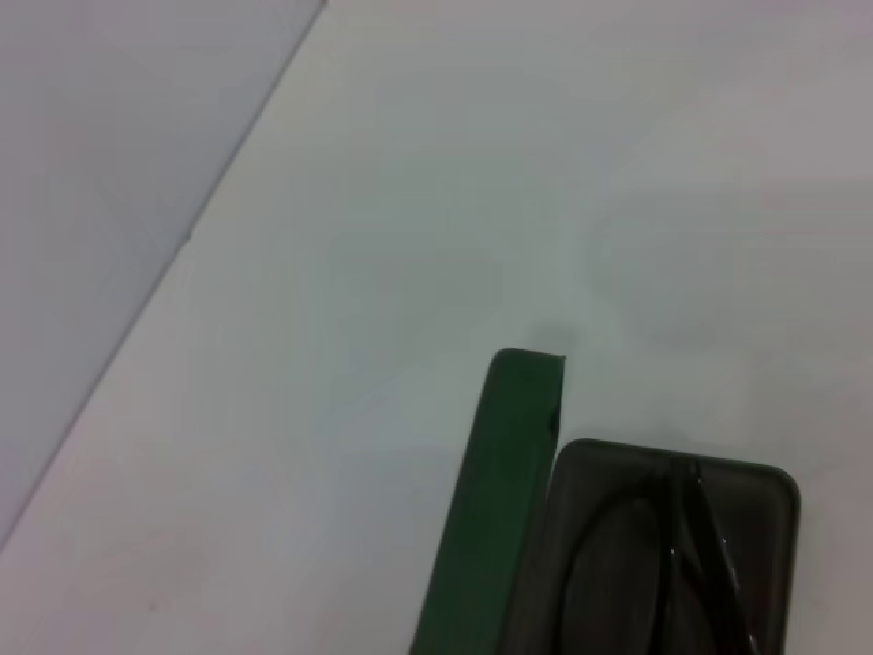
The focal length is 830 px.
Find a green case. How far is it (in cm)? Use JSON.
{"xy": [498, 498], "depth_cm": 17.5}
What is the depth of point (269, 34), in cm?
37.1
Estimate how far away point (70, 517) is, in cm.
31.6
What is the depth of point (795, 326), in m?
0.247
